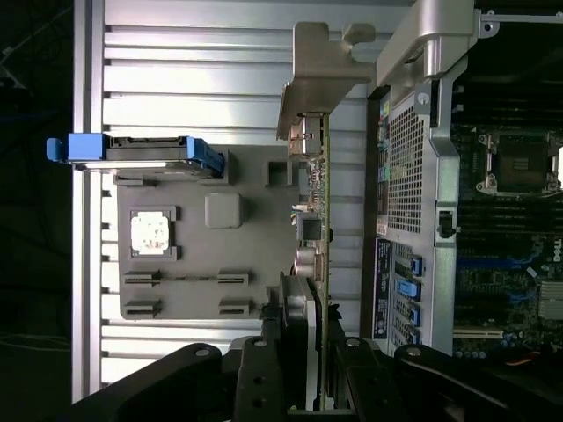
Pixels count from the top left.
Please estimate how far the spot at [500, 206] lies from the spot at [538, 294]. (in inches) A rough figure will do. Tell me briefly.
Roughly 4 inches in a straight line.

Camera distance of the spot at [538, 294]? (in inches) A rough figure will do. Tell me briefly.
Looks like 16 inches.

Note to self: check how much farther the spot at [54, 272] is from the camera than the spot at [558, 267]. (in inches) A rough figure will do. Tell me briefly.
Roughly 34 inches.

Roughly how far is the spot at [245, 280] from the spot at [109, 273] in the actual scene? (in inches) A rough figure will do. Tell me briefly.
approx 7 inches

